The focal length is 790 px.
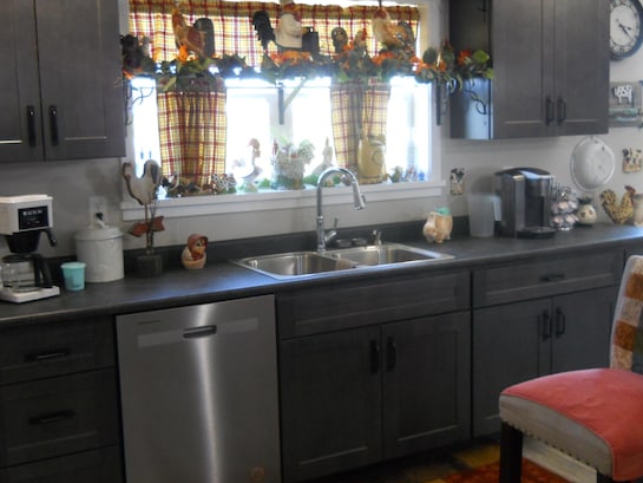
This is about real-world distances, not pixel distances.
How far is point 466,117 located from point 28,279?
2.16 metres

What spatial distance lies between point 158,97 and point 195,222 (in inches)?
21.3

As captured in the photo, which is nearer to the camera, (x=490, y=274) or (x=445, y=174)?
(x=490, y=274)

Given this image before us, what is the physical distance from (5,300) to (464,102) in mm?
2284

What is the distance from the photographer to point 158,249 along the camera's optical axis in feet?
10.6

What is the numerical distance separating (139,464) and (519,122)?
2.28 meters

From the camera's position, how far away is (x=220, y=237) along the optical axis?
3.38 m

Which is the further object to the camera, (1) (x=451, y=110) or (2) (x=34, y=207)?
(1) (x=451, y=110)

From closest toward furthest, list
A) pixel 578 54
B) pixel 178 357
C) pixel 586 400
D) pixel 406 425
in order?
pixel 586 400
pixel 178 357
pixel 406 425
pixel 578 54

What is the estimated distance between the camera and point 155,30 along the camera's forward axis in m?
3.20

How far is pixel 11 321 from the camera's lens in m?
2.42

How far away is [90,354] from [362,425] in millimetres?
1119

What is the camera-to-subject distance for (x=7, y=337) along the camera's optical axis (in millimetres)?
2431

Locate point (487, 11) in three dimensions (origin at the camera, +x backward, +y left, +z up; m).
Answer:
(-3.58, -0.76, 1.05)

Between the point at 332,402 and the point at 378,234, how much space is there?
93 cm

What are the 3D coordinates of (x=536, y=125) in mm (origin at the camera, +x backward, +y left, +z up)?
(-3757, -1027, 553)

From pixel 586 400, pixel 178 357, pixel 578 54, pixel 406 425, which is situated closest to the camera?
pixel 586 400

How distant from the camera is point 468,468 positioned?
130 inches

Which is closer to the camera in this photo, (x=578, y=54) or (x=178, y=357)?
(x=178, y=357)

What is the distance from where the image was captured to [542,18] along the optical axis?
12.1ft

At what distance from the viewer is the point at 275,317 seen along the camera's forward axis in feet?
9.41

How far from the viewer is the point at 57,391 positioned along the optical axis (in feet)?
8.27

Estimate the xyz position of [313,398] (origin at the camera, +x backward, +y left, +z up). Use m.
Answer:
(-2.98, 0.03, -0.59)
